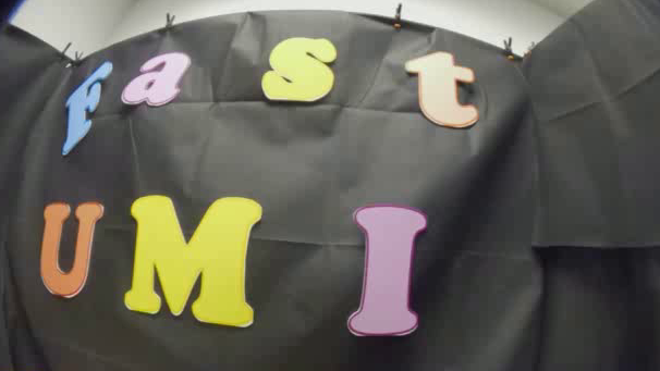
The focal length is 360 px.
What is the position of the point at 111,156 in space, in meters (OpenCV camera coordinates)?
(-0.631, -0.154, 0.932)

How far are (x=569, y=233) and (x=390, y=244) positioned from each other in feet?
1.586

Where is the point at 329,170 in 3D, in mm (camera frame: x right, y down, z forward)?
(0, -43, 867)

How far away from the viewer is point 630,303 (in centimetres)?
57.8

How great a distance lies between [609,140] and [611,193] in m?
0.157

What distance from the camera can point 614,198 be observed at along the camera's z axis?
0.669m

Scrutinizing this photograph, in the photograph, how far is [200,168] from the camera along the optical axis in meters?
0.883

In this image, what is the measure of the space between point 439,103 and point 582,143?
40.3cm

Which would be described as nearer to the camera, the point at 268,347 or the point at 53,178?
the point at 268,347

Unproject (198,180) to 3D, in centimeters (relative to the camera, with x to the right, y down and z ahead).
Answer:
(-32.4, -3.2, 86.8)

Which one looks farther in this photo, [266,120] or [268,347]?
[266,120]

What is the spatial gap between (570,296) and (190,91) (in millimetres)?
1219

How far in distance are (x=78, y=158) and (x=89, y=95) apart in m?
0.273

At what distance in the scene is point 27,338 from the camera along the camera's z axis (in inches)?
30.71

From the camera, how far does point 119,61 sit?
1068mm

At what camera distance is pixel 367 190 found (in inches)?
33.03

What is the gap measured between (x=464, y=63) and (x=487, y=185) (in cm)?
46.3

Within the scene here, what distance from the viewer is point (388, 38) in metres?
1.037

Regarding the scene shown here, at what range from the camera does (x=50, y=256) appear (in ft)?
2.772

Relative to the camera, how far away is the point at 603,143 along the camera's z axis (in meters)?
0.725

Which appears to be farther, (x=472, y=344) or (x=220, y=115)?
(x=220, y=115)
